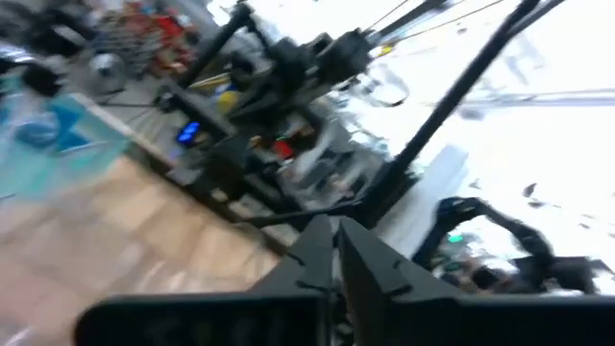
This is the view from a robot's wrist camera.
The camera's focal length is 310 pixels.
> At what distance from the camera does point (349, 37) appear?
About 16.6in.
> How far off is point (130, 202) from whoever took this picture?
About 18.9in.
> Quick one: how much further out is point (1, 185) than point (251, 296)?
About 12.3in.
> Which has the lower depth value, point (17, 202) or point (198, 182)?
Point (17, 202).
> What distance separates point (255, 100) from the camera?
About 17.1in.
